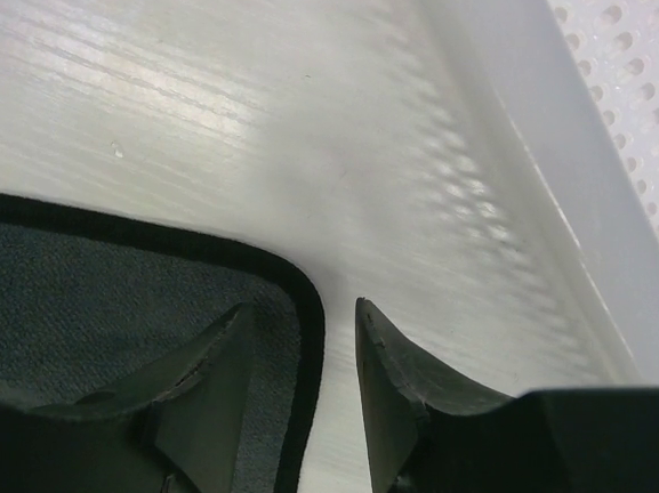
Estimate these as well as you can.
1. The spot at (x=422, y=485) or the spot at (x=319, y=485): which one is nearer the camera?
spot at (x=422, y=485)
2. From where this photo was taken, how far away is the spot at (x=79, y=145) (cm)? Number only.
14.7
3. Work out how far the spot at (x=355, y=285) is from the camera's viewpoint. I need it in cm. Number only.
16.8
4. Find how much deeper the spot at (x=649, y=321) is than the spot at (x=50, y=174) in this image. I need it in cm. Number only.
3.4
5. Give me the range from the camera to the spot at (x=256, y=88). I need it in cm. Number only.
14.9
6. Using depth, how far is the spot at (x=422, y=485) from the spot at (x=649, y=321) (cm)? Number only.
16.7
